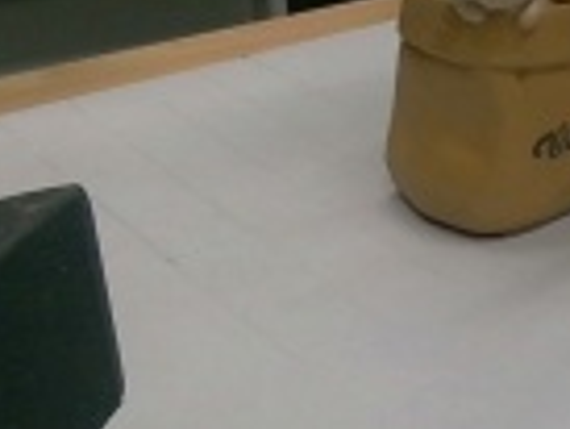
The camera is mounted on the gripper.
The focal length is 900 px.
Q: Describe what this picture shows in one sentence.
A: A tan, rounded container with dark lettering sits on a white surface with a wooden edge, and a dark object juts in at the lower left.
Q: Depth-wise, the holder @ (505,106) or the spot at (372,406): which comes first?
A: The spot at (372,406).
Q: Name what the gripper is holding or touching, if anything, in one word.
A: Nothing
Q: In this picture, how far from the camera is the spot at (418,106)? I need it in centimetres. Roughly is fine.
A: 30 cm.
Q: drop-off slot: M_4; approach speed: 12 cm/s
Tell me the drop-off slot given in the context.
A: The drop-off slot is M_4.
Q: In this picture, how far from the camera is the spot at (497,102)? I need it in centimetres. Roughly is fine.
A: 28 cm.
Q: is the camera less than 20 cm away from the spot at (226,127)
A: No.
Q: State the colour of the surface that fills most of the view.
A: White or light grey
